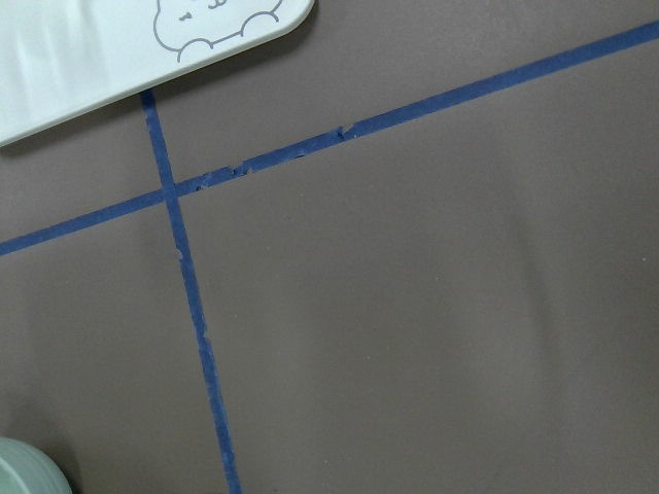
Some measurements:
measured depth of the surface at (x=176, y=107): 34.1 cm.
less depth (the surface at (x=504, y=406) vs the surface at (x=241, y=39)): The surface at (x=504, y=406).
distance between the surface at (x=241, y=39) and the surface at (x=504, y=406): 29.3 cm.
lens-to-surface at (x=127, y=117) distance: 35.1 cm.
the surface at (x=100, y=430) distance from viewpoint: 34.7 cm.
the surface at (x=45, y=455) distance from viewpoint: 33.9 cm.
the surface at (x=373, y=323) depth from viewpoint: 30.4 cm.
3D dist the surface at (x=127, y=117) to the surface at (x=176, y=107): 4.1 cm.
